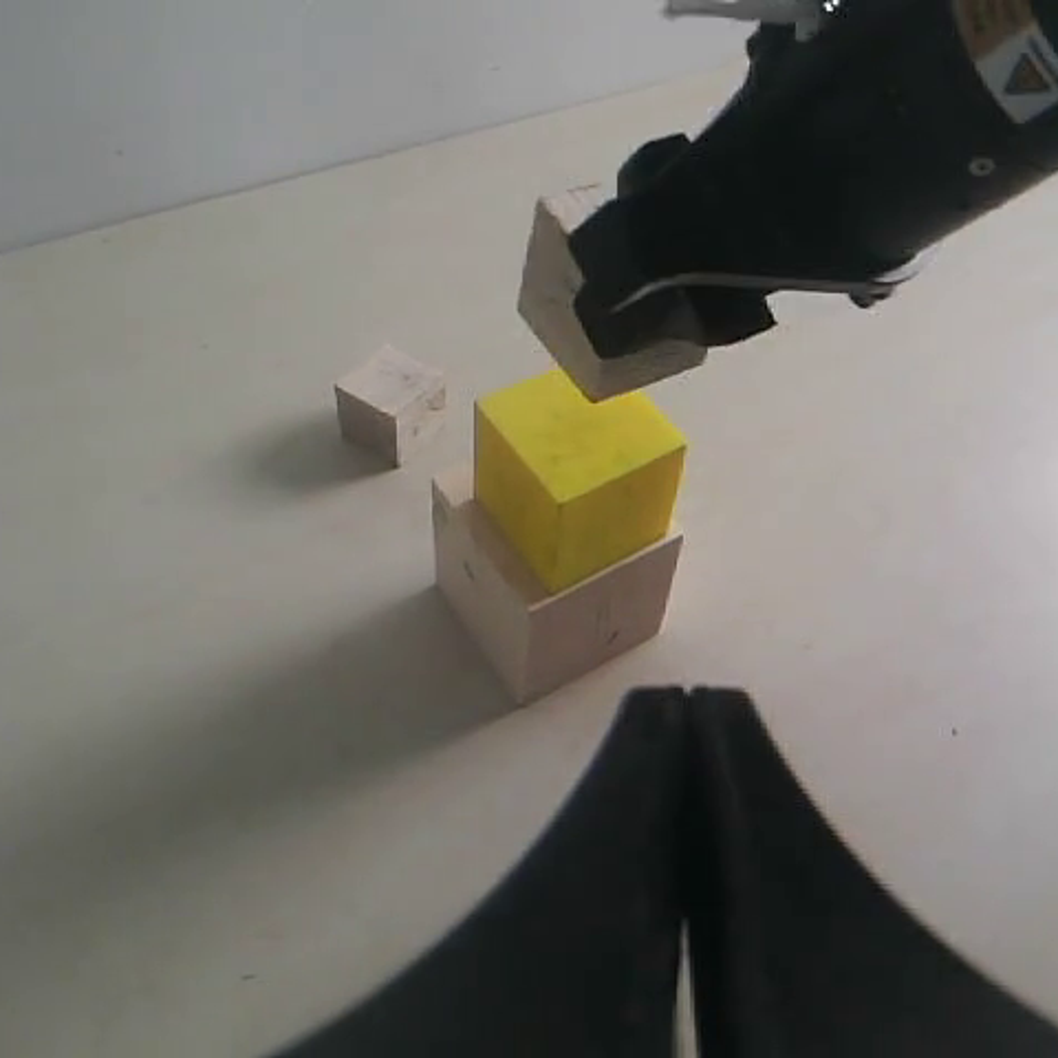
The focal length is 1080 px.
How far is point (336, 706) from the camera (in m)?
0.476
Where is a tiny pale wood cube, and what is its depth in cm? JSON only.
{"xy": [393, 395], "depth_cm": 54.9}
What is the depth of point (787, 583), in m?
0.554
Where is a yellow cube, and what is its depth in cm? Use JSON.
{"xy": [574, 474], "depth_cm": 40.4}
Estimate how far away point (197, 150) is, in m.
0.664
